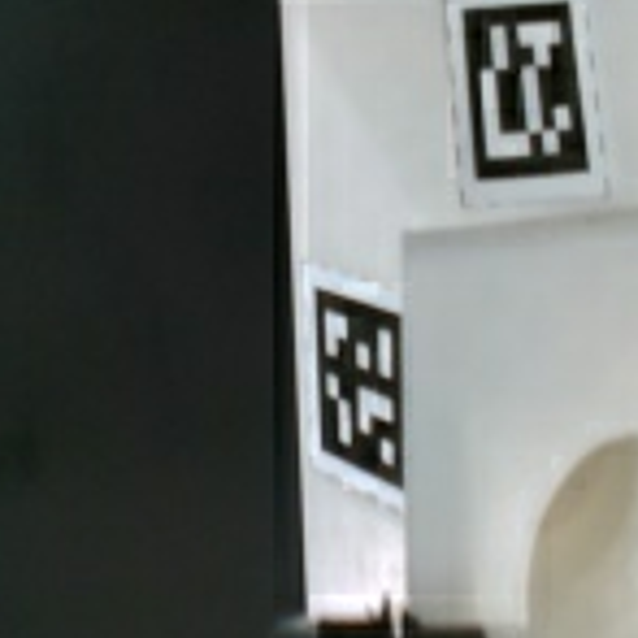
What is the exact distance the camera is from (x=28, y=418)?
150mm

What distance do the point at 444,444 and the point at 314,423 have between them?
0.187 feet

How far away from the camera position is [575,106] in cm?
11.9

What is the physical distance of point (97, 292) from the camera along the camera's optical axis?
0.145 metres

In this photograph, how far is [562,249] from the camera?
0.263 feet

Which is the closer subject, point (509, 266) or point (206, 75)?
point (509, 266)

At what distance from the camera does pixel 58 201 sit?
0.142 m

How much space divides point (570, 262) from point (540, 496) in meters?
0.017

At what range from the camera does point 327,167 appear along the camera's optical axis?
0.125 metres

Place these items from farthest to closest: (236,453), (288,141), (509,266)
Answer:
(236,453) → (288,141) → (509,266)

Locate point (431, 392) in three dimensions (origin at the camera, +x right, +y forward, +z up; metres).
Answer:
(0.014, 0.083, -0.005)

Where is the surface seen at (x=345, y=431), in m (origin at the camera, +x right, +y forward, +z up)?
(0.005, 0.133, -0.012)

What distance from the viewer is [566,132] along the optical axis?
4.64 inches

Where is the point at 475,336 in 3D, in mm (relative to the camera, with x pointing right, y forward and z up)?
(19, 81, -1)

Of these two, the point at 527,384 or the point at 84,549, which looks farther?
the point at 84,549

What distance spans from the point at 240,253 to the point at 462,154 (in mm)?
50

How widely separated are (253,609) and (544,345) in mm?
96

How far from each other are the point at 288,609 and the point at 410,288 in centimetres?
9.1

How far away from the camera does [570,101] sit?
0.119 meters

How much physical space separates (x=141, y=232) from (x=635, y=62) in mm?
98

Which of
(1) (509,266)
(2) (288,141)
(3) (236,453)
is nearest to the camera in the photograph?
(1) (509,266)

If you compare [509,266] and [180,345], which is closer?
[509,266]

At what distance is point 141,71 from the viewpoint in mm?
138
